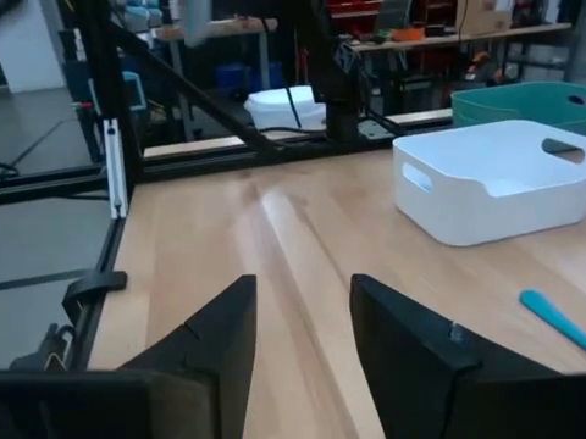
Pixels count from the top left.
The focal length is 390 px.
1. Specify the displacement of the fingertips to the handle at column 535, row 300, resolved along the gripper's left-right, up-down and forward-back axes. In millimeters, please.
right: 217 / down: 124 / forward: 189
